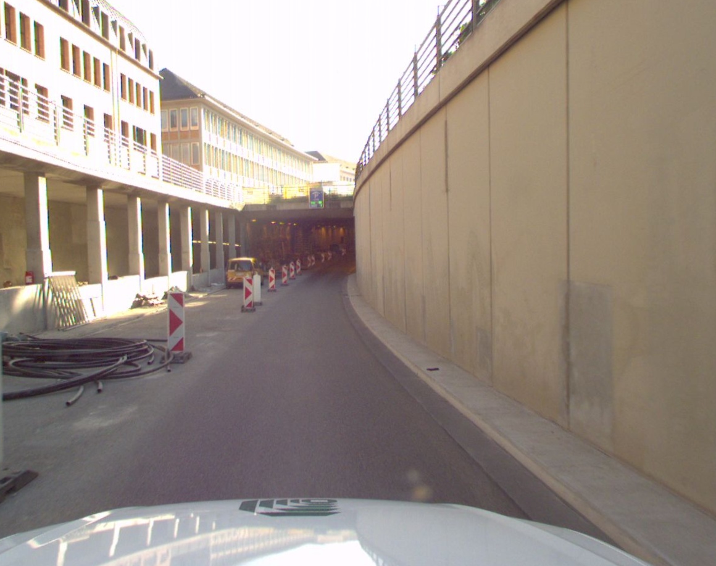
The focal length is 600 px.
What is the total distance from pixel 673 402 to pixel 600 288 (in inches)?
42.5

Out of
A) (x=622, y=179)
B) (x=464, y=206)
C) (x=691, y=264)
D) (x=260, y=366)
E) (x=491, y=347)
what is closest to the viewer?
(x=691, y=264)

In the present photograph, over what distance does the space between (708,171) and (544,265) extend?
2.31 meters

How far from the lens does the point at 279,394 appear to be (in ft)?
24.3

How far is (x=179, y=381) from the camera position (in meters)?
8.17

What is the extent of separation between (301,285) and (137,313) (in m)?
17.1

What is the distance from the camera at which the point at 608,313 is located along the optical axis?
4842 millimetres

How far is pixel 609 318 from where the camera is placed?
482 cm

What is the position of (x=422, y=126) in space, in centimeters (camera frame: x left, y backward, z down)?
(-108, -1104, -279)

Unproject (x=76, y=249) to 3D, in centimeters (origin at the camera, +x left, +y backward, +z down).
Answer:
(1365, -2721, -160)

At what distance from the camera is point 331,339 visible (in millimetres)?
13300

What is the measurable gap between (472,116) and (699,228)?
4.59 metres

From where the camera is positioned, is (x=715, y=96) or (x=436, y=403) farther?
(x=436, y=403)

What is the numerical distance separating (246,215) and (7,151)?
34745 mm

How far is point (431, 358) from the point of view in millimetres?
9806

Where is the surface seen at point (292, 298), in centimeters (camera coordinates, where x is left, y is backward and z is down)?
(312, -2672, 69)

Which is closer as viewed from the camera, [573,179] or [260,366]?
[573,179]

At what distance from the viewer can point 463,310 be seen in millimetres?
8730

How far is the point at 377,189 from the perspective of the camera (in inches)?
734

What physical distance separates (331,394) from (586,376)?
3.23 m

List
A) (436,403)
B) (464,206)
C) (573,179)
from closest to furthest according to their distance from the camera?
(573,179) < (436,403) < (464,206)

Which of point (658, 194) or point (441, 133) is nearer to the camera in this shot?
point (658, 194)

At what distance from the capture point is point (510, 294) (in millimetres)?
6859
